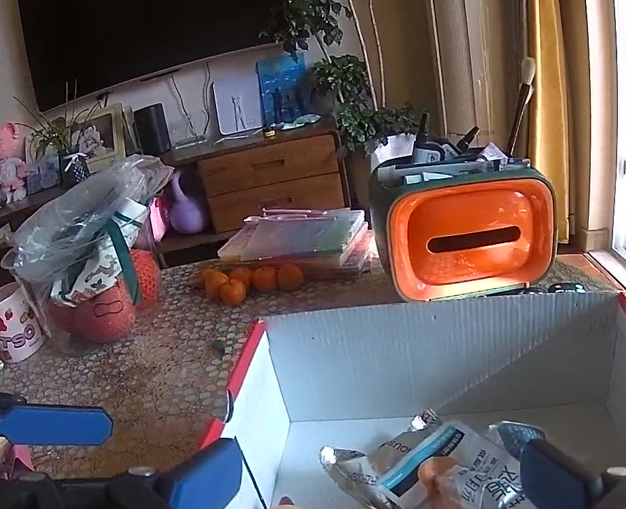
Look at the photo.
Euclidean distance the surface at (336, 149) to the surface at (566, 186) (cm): 82
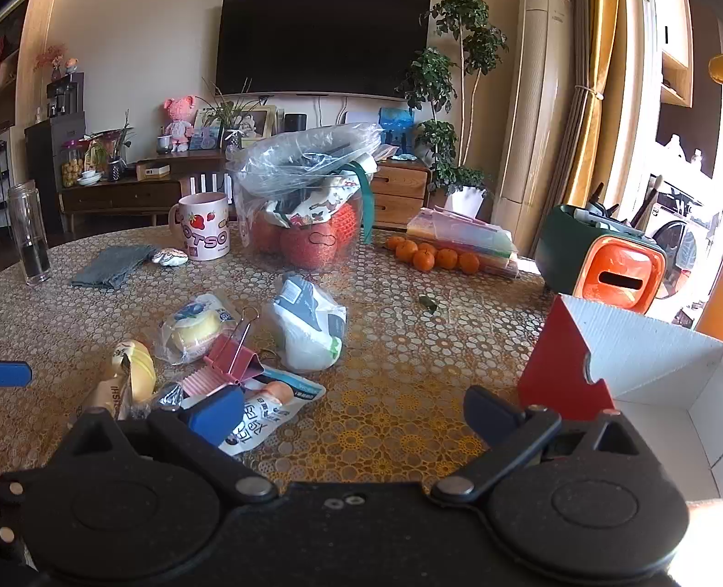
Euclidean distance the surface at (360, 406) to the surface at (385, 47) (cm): 188
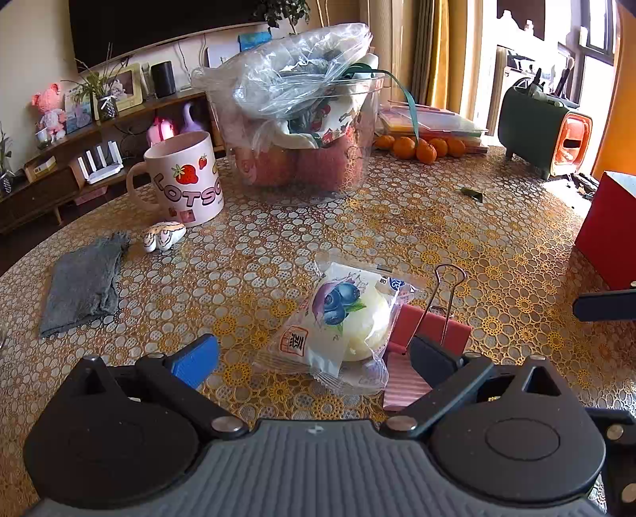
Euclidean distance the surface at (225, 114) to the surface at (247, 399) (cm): 28
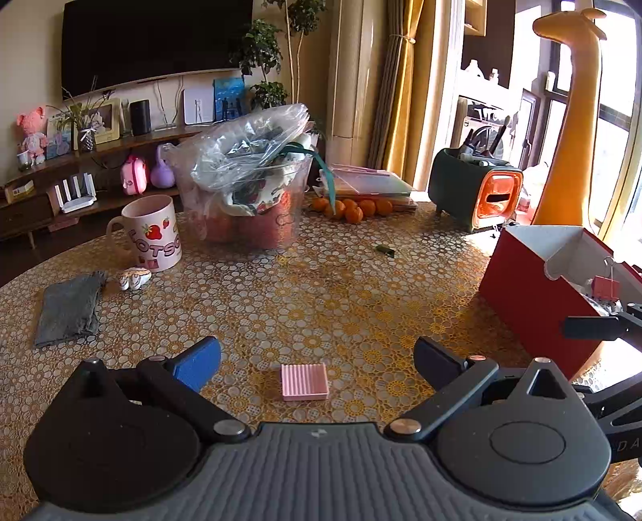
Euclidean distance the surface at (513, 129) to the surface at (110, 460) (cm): 270
